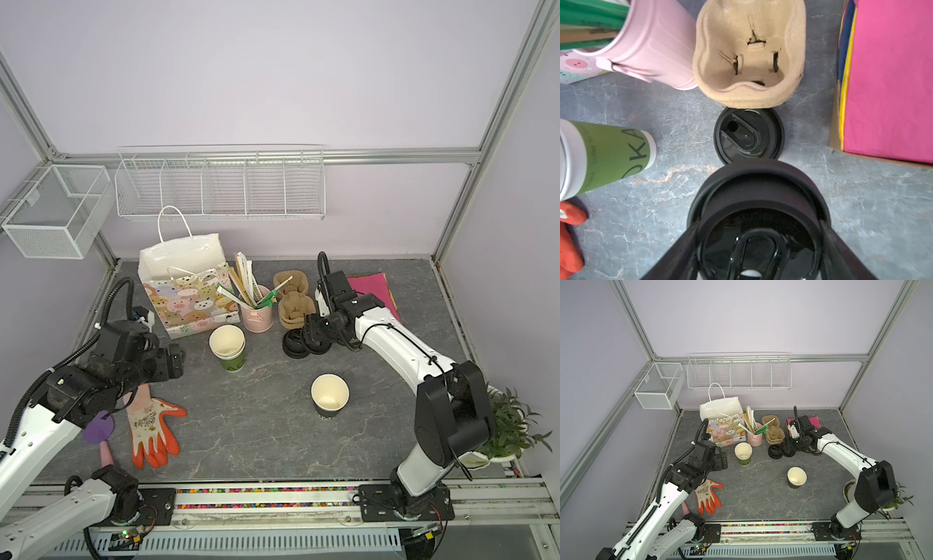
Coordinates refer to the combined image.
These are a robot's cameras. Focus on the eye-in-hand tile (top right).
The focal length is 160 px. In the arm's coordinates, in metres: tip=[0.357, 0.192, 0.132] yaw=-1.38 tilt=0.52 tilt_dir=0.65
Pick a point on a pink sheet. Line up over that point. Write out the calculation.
Pink sheet: pixel (916, 82)
Going straight down, the gripper lands at: (757, 232)
Gap right in the image ≈ 0.116 m
Gap up in the image ≈ 0.096 m
Image right, in the arm's axes = (cos(yaw), sin(yaw)) = (cos(-1.38), sin(-1.38)) = (0.190, -0.982)
Image up, in the arm's axes = (-sin(yaw), cos(yaw)) = (0.982, 0.190)
Move = gap right × image right + gap up × image up = 0.116 × (0.190, -0.982) + 0.096 × (0.982, 0.190) = (0.116, -0.096) m
New position = tip + move = (0.357, 0.192) + (0.116, -0.096) = (0.473, 0.096) m
Length of the move = √(0.116² + (-0.096)²) = 0.151 m
Lined up before the move (within 0.02 m)? 0.151 ≥ 0.02, so no
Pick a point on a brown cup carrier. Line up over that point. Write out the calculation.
Brown cup carrier: pixel (749, 49)
Going straight down, the gripper lands at: (757, 232)
Gap right in the image ≈ -0.033 m
Gap up in the image ≈ 0.147 m
Image right, in the arm's axes = (cos(yaw), sin(yaw)) = (cos(-1.38), sin(-1.38)) = (0.190, -0.982)
Image up, in the arm's axes = (-sin(yaw), cos(yaw)) = (0.982, 0.190)
Move = gap right × image right + gap up × image up = -0.033 × (0.190, -0.982) + 0.147 × (0.982, 0.190) = (0.138, 0.060) m
New position = tip + move = (0.357, 0.192) + (0.138, 0.060) = (0.495, 0.252) m
Length of the move = √(0.138² + 0.060²) = 0.150 m
Lined up before the move (within 0.02 m)? 0.150 ≥ 0.02, so no
